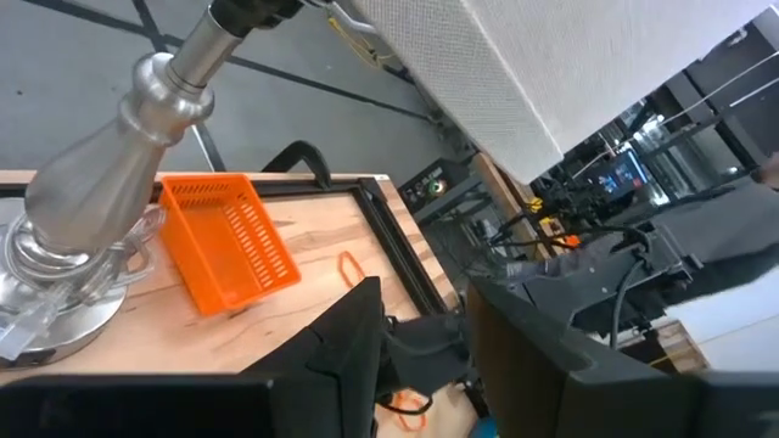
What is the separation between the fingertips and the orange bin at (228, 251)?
approx 423mm
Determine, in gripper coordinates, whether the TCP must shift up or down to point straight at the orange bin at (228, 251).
down
